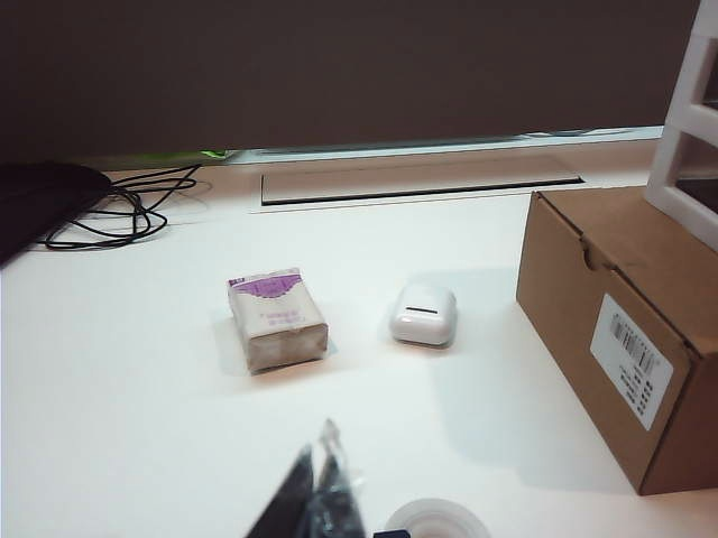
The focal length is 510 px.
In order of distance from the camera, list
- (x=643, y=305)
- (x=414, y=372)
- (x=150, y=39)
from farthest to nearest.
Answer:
(x=150, y=39), (x=414, y=372), (x=643, y=305)

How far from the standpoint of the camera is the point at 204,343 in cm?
36.8

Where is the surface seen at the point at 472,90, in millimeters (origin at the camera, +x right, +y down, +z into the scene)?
(133, -230, 651)

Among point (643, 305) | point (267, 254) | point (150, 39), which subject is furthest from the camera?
point (150, 39)

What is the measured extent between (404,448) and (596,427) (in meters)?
0.111

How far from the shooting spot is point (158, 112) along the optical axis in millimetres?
620

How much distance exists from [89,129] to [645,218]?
61.0 cm

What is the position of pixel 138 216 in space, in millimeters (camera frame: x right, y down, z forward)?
(-246, -57, 546)

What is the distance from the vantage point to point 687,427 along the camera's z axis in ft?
0.765

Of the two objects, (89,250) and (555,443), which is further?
(89,250)

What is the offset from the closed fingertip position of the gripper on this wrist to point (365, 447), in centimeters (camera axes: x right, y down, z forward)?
(0.7, 6.2, 19.1)

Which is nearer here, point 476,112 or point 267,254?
point 267,254

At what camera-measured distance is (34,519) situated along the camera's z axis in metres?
0.254

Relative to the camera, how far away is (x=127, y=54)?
0.581 metres

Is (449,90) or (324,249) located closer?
(324,249)

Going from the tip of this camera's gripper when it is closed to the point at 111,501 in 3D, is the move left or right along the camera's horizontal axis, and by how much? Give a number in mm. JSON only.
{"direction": "left", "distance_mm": 123}

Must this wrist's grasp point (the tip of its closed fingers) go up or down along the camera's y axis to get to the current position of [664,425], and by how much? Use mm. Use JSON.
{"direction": "down", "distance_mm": 33}

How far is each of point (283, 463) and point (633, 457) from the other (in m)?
0.181

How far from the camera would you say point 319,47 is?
1.973 ft

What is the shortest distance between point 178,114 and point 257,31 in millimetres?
139

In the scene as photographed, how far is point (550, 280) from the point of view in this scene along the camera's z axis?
33.9 centimetres

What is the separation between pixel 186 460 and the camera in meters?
0.283

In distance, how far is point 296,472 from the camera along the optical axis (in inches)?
10.79

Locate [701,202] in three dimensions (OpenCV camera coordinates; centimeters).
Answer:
(18.8, -3.9, 28.9)

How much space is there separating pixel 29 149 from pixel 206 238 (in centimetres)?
30.6

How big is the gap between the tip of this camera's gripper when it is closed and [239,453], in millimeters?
211

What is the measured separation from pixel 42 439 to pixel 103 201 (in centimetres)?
35.4
